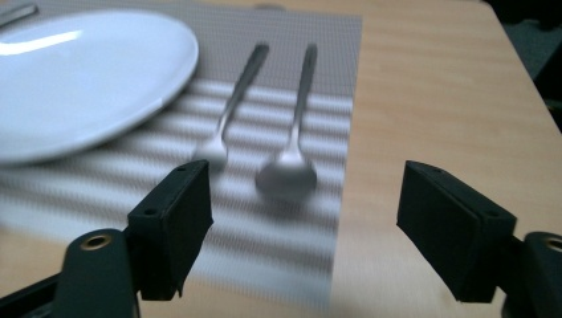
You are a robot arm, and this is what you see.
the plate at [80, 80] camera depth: 0.243 m
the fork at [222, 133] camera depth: 0.204 m
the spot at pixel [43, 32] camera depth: 0.278 m
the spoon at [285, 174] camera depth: 0.170 m
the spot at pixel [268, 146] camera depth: 0.195 m
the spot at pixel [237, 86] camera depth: 0.236 m
